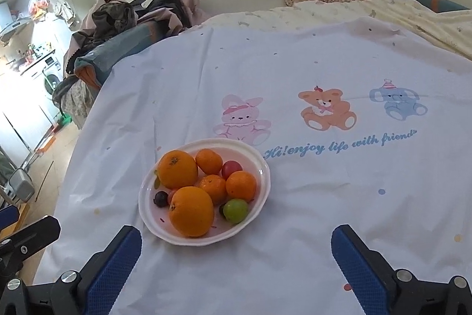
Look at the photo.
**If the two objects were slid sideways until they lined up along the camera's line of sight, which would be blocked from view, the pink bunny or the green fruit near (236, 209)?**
the pink bunny

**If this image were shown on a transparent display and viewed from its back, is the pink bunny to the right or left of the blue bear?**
right

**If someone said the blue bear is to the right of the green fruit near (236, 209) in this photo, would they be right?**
yes

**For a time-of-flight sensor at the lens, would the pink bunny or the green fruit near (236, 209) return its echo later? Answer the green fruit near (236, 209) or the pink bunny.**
the pink bunny

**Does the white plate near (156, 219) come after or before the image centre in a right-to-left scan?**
after

